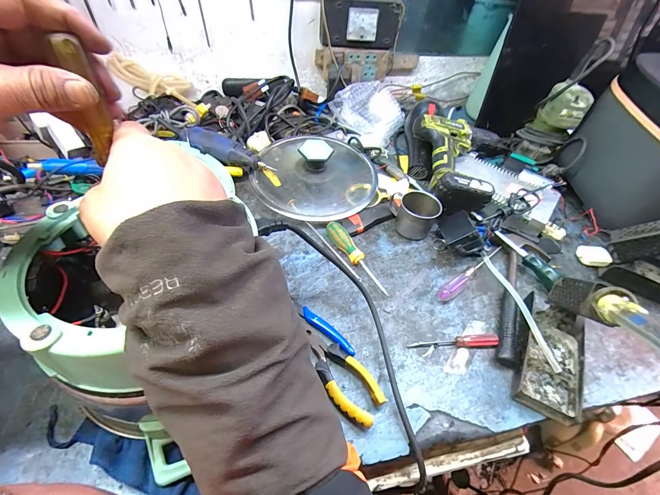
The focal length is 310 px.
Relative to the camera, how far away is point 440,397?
0.378 metres

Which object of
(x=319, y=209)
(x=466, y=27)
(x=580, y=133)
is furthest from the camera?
(x=466, y=27)

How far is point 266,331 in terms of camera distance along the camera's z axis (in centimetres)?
20.5

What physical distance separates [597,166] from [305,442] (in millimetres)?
722

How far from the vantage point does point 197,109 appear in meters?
0.661

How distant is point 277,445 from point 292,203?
418mm

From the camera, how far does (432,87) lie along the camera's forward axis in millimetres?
894

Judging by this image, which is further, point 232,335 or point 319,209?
point 319,209

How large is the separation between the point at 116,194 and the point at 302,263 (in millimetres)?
312

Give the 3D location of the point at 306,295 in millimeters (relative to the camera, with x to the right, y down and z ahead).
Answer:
(-35, 71, 461)

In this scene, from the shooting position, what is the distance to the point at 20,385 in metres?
0.353

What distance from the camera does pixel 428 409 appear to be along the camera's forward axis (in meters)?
0.368

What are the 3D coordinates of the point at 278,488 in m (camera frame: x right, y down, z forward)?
(-0.034, 0.161, 0.208)

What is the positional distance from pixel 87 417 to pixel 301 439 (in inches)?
10.70

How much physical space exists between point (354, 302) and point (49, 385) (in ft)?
1.237

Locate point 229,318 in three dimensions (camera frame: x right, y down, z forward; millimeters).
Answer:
(-62, 43, 191)

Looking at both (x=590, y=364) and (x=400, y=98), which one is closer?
(x=590, y=364)

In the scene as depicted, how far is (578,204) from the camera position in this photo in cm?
66.8

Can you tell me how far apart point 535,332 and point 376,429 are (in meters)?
0.252

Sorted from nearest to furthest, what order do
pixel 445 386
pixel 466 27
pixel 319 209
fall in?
pixel 445 386, pixel 319 209, pixel 466 27

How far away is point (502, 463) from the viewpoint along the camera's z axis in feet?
3.396

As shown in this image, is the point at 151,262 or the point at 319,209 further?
the point at 319,209

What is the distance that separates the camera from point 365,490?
0.775 ft
